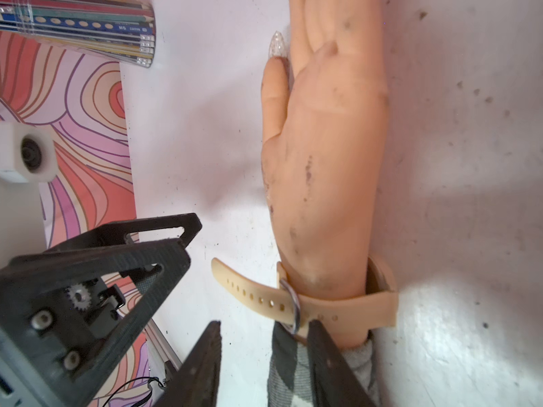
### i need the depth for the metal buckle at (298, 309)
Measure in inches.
3.9 in

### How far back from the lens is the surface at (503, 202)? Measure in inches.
3.4 in

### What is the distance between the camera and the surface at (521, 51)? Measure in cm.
7.9 cm

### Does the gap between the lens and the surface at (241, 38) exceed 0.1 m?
yes

